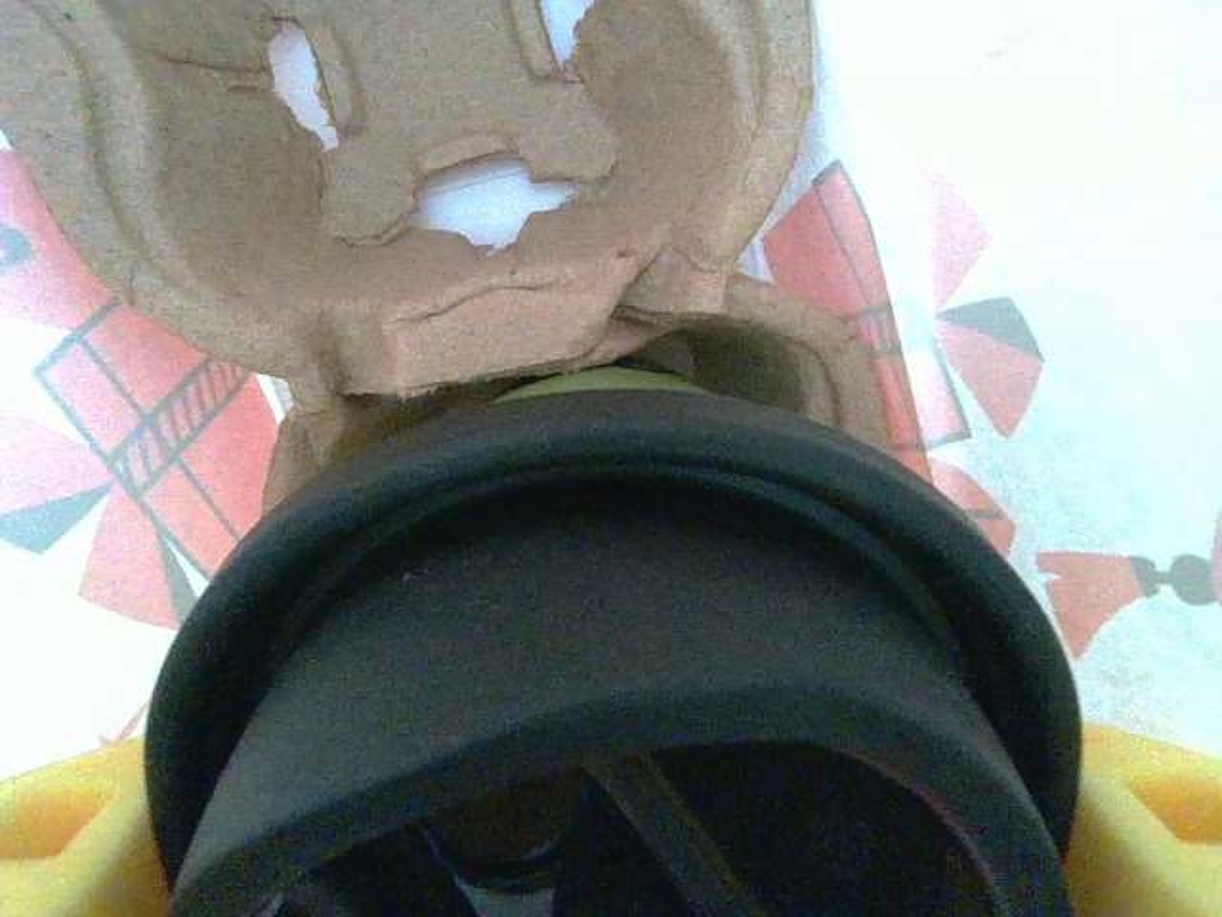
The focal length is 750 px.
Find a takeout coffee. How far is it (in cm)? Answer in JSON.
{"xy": [611, 574], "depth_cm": 5.8}
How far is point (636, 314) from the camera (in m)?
0.107
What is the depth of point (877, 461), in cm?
6.5
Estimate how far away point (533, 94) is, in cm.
11.7
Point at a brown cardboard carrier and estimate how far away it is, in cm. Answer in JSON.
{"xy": [478, 172], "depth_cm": 12.1}
